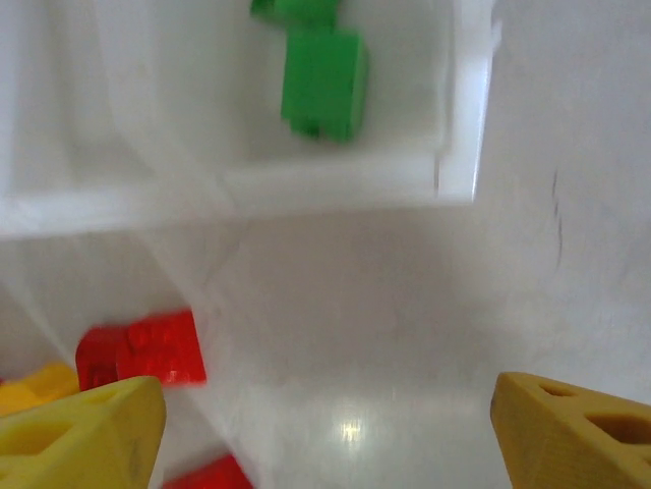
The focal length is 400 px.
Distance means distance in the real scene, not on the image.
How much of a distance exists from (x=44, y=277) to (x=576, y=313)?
12.58 inches

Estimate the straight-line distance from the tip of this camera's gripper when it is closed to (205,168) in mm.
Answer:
112

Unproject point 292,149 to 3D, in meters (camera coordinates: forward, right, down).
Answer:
(0.208, -0.015, -0.050)

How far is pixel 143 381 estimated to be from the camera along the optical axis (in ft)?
0.282

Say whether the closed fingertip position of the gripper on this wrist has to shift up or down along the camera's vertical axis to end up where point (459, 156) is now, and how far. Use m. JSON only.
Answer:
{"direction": "up", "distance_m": 0.068}

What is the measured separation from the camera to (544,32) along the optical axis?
0.175 metres

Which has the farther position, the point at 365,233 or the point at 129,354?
the point at 129,354

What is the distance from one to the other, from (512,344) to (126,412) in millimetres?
181

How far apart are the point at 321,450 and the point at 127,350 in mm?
130

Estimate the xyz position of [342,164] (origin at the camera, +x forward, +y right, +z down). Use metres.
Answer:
(0.160, 0.009, -0.032)

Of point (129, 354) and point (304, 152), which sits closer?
point (304, 152)

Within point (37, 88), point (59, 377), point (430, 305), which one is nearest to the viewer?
point (430, 305)

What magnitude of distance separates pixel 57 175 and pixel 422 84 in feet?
0.697

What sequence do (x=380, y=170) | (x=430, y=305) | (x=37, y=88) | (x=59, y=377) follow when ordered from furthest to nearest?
(x=59, y=377), (x=37, y=88), (x=430, y=305), (x=380, y=170)

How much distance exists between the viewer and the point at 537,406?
0.075 metres

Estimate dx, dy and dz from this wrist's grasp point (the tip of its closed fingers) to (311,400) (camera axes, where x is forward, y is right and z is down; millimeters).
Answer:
(138, -7, 55)

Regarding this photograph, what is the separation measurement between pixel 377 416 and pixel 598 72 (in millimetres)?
198

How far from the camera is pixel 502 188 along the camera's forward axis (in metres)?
0.189

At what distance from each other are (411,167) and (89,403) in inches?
5.08

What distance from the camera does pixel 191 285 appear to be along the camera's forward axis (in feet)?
0.787

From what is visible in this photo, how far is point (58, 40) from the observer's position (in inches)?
9.23

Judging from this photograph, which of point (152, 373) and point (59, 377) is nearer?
point (152, 373)

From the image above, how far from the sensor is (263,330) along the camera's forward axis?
0.761 ft

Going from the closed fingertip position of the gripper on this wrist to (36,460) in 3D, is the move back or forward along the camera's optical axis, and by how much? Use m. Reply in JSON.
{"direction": "back", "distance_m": 0.035}

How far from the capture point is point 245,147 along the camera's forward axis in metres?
0.212

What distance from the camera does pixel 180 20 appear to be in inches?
6.03

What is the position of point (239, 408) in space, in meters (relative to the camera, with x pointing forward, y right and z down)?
(0.244, -0.050, 0.099)
